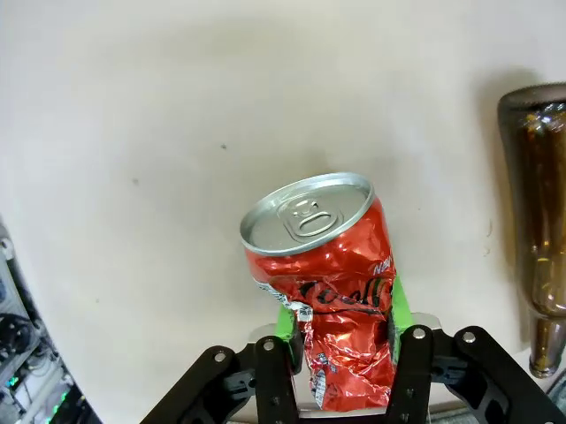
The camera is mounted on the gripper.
Prompt: Which sits further from the lens, pixel column 120, row 72 or pixel column 80, row 348?
(A) pixel column 80, row 348
(B) pixel column 120, row 72
Response: A

Prompt: Under 20 centimetres from the camera, pixel column 270, row 137?
(A) Yes
(B) No
Response: A

Prompt: Tell me the distance from the viewpoint to pixel column 501, row 330.
(A) 34 centimetres
(B) 123 centimetres
(C) 65 centimetres
(D) 18 centimetres
Response: D

Prompt: If I'm looking through this camera, how far away is pixel column 38, row 199?
(A) 29 centimetres
(B) 16 centimetres
(C) 52 centimetres
(D) 9 centimetres
Response: B

Prompt: the depth at pixel column 46, row 19?
(A) 6 centimetres
(B) 12 centimetres
Response: B

Prompt: How far is pixel column 474, row 232 from where the picture was taken?
(A) 15 centimetres
(B) 32 centimetres
Response: A

